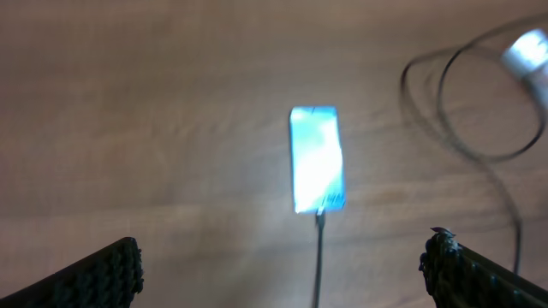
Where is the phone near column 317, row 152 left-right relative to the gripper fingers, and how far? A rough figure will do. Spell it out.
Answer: right by six centimetres
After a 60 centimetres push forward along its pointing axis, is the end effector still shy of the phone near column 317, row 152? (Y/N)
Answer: N
